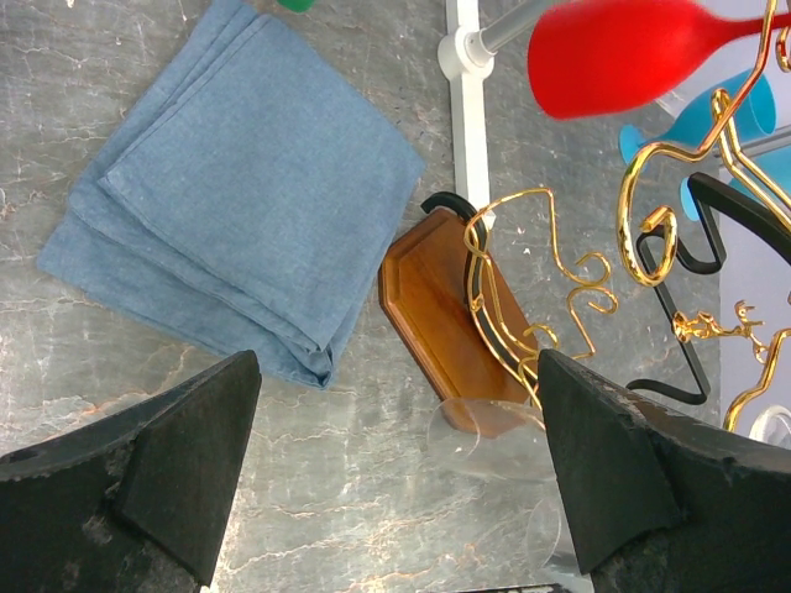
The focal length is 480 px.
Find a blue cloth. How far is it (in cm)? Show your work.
Position in the image: (231, 221)
Edge pixels: (120, 126), (381, 259)
Span in pixels = √((381 − 120)² + (259 − 126)²) = 293 px
Physical span ≈ 20.3 cm
Distance = focal length × physical span ÷ span in pixels = 480 × 20.3 ÷ 293 = 33.3 cm
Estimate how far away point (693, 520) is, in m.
0.069
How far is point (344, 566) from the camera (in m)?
0.376
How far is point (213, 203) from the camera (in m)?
0.330
